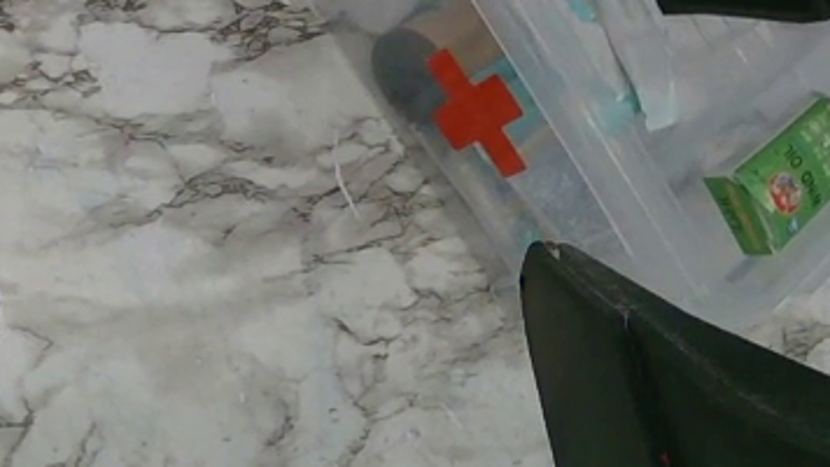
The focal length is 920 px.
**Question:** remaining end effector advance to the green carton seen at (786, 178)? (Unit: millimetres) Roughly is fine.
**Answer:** About 116 millimeters

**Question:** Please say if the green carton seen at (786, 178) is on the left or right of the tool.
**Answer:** Right

